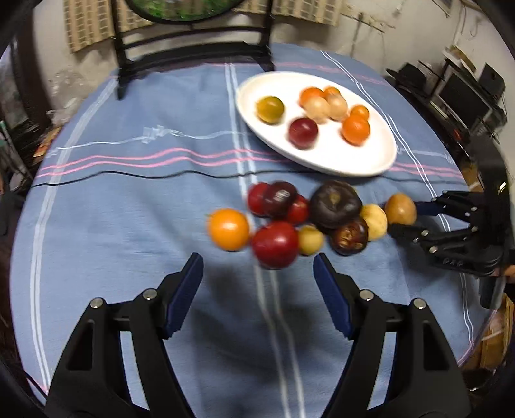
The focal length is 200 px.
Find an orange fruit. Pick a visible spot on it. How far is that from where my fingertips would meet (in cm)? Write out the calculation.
Where the fingertips would meet: pixel (256, 255), depth ≈ 13.1 cm
Orange fruit: pixel (228, 229), depth ≈ 16.2 cm
Forward = object depth - fingertip depth = 16.2 - 13.1 = 3.1 cm
Right of the fingertips ≈ -2.3 cm
Down from the fingertips ≈ -1.4 cm
Distance = √(forward² + right² + down²) = √(3.1² + (-2.3)² + (-1.4)²) = 4.1 cm
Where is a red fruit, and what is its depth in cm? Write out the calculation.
Location: (275, 244)
Edges: (255, 257), (298, 233)
Size in the image = √((298 - 255)² + (257 - 233)²) = 49 px
Actual size ≈ 4.0 cm
Distance = focal length × actual size / size in the image = 200 × 4.0 / 49 = 16.3 cm
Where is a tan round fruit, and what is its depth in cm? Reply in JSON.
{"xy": [400, 209], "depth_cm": 18.0}
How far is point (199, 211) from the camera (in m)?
0.193
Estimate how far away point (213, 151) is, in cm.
23.4
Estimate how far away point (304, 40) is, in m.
0.811
